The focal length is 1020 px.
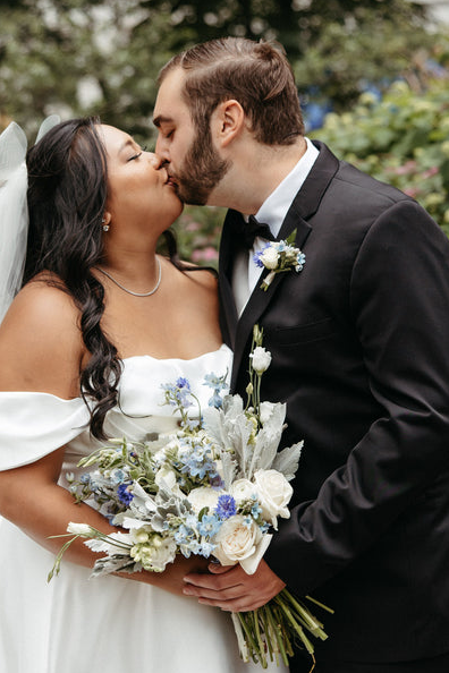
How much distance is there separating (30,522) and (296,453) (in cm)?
72

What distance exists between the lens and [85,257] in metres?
2.79

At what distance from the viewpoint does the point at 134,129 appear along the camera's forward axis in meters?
12.1

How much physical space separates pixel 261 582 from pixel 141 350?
75cm

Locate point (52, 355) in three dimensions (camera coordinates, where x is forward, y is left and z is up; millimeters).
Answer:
(2590, 437, -48)

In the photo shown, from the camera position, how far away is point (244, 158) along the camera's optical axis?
8.59 feet

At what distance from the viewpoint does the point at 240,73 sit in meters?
2.58

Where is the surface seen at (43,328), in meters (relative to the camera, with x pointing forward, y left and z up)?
(2.60, 0.46, 0.02)

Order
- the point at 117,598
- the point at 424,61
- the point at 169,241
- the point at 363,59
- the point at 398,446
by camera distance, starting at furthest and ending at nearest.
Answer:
the point at 363,59 → the point at 424,61 → the point at 169,241 → the point at 117,598 → the point at 398,446

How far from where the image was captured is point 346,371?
242 centimetres

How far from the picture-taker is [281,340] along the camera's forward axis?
8.08 ft

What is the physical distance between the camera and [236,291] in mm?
2940

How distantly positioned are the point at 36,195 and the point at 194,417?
844 mm

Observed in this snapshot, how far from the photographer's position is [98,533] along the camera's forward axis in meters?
2.39

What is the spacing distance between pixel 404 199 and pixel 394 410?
50cm

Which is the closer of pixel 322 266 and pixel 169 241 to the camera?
pixel 322 266

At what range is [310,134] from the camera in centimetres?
731

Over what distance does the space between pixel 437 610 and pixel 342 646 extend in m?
0.25

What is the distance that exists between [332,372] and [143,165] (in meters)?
0.84

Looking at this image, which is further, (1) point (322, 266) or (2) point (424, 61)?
(2) point (424, 61)

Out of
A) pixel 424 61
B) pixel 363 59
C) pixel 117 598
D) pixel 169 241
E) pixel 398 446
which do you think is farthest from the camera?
pixel 363 59

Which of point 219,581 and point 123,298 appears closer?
point 219,581

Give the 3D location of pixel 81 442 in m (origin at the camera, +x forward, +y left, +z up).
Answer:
(2.71, 0.38, -0.28)
